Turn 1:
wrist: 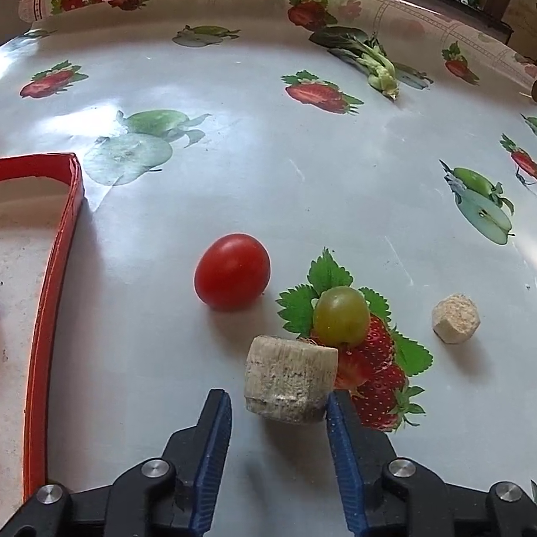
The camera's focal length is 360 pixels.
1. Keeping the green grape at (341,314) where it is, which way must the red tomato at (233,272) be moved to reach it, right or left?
Right
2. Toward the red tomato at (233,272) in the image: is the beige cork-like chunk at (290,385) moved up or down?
Up
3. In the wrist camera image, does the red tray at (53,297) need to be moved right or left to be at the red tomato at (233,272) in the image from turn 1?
Right
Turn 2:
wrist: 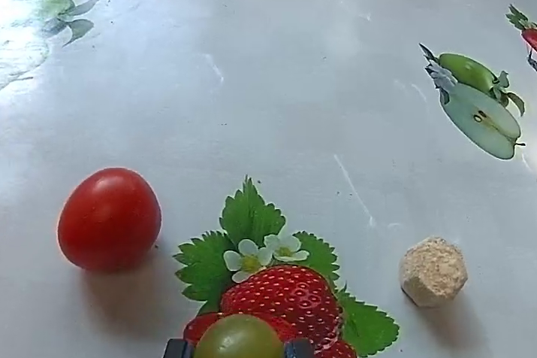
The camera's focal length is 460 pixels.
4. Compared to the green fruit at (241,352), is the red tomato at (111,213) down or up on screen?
Up
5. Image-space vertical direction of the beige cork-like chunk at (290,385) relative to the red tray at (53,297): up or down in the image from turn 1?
Down
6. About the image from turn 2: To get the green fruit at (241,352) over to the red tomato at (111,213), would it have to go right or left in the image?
Left
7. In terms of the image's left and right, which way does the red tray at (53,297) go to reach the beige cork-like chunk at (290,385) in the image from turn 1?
Right
